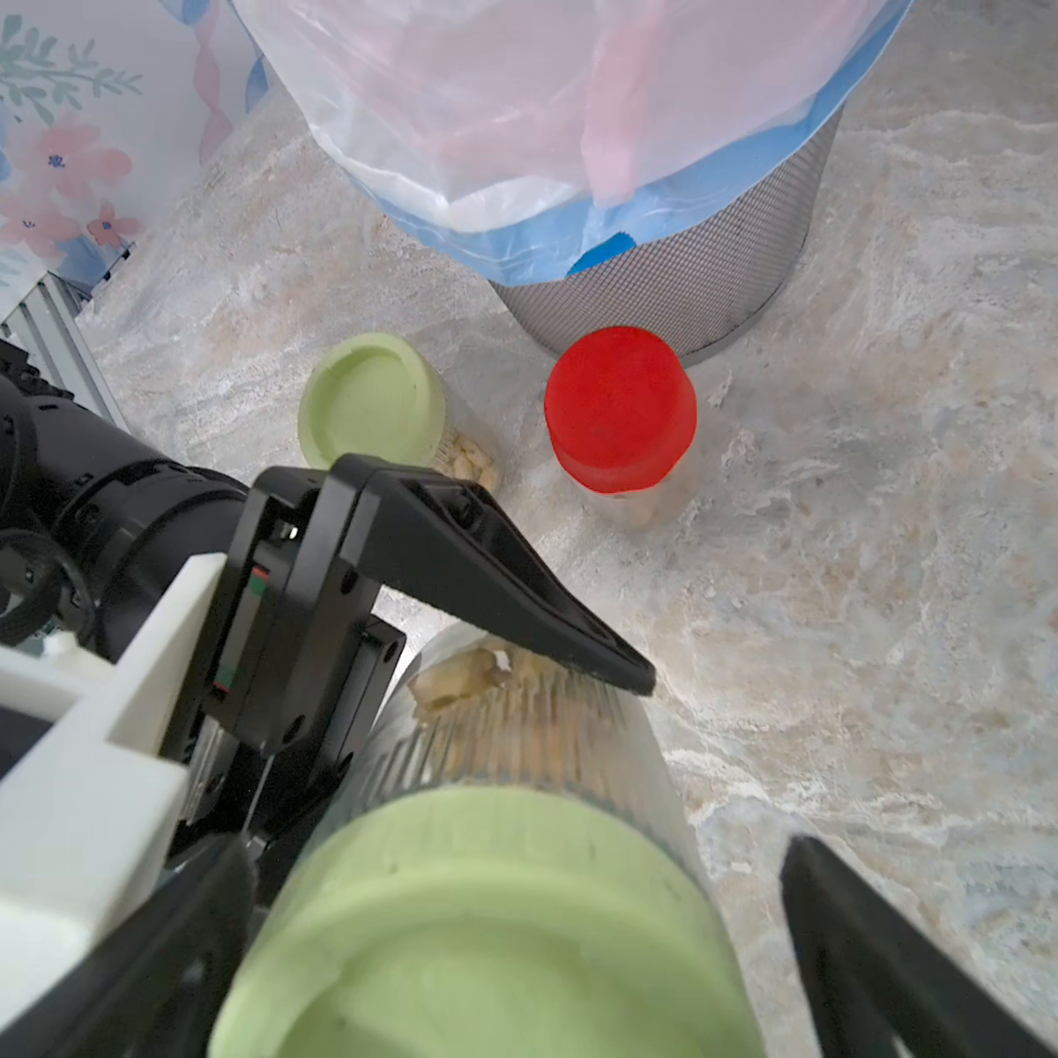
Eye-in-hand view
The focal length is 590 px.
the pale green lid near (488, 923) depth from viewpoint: 76 mm
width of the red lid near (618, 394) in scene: 69 mm
